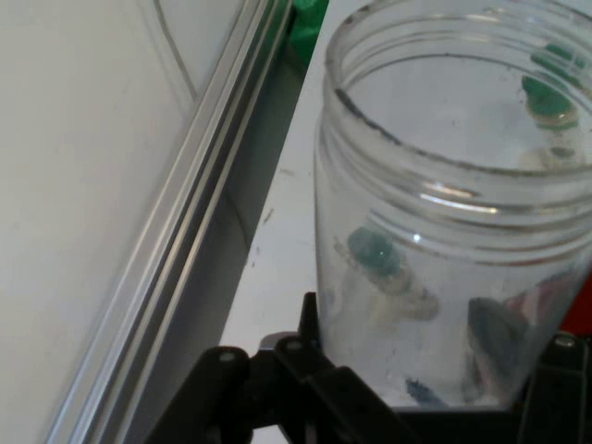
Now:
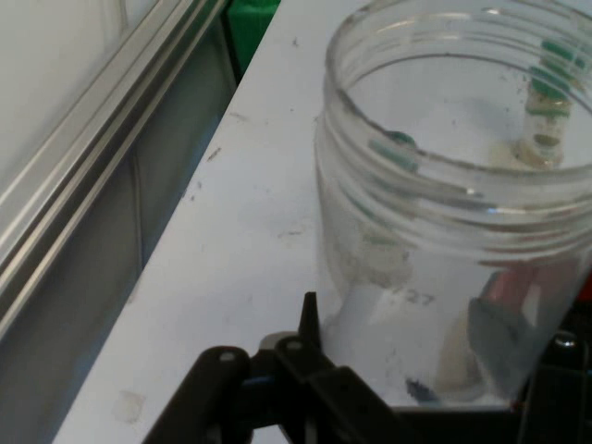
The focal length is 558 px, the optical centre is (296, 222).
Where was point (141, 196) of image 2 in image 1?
[249, 232]
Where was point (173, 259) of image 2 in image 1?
[242, 326]
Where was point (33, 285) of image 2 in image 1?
[154, 353]
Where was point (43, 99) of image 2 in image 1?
[138, 188]
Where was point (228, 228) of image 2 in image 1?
[283, 290]
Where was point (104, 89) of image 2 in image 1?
[182, 166]
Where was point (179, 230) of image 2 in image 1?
[245, 298]
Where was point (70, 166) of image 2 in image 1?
[164, 246]
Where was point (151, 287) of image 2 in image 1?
hidden
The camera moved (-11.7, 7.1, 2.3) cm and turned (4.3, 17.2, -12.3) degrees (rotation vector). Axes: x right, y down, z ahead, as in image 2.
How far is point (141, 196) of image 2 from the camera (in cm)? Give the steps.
Match in image 1: (249, 232)
Lens distortion: small
Without the rotation = (249, 232) rotated by (-4.3, -17.2, 12.3) degrees = (65, 246)
Parallax in x = 65 - 141 = -76 px
Pixels from centre = 65 - 296 = -231 px
Depth = (focal length × move right - pixels from centre × move ahead) / parallax = (558 × (-11.7) - (-231) × 2.3) / (-76) = (-6528.6 - (-531.3)) / (-76) = -5997.3 / (-76) = 78.9 cm
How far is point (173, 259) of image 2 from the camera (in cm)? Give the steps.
Match in image 1: (242, 326)
Lens distortion: small
Without the rotation = (242, 326) rotated by (-4.3, -17.2, 12.3) degrees = (32, 346)
Parallax in x = 32 - 173 = -141 px
Pixels from centre = 32 - 296 = -264 px
Depth = (focal length × move right - pixels from centre × move ahead) / parallax = (558 × (-11.7) - (-264) × 2.3) / (-141) = (-6528.6 - (-607.2)) / (-141) = -5921.4 / (-141) = 42.0 cm
